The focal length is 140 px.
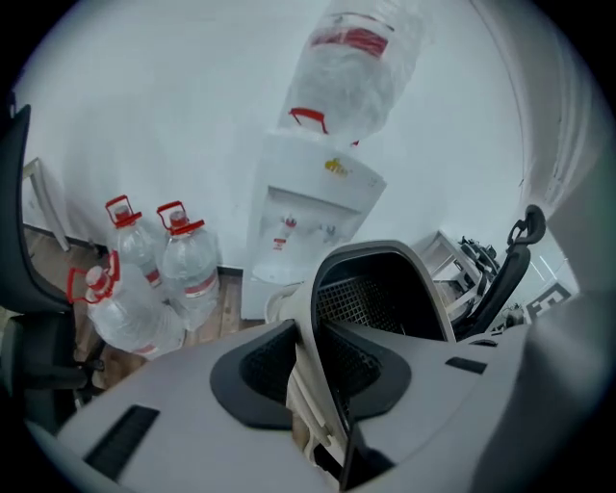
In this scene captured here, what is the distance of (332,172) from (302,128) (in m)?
0.128

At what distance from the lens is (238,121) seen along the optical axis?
358 millimetres

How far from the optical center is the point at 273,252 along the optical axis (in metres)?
0.432

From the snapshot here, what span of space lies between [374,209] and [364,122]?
52.1 cm

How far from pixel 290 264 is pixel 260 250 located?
119 mm

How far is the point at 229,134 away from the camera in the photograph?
0.379 m

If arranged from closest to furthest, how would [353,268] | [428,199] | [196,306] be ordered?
[353,268] < [196,306] < [428,199]

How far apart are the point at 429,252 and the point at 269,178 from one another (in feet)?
4.821

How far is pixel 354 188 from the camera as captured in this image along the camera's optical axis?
305mm

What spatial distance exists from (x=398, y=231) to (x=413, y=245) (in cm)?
30.2

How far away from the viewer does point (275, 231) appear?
0.372 meters

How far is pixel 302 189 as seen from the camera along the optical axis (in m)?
0.285

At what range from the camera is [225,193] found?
516mm

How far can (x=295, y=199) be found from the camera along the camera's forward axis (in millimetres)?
305

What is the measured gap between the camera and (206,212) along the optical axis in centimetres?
54.8

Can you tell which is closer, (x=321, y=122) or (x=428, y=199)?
(x=321, y=122)

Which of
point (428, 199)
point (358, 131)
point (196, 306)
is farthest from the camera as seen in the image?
point (428, 199)

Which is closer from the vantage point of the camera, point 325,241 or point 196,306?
point 325,241

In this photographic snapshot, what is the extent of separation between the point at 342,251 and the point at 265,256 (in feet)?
1.128

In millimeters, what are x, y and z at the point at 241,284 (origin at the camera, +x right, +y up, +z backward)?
(-408, -235, -841)

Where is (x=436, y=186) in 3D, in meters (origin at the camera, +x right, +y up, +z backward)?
(0.783, 0.366, -0.669)

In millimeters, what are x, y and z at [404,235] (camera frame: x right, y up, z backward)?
(697, 81, -923)

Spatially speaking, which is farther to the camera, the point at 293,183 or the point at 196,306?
the point at 196,306
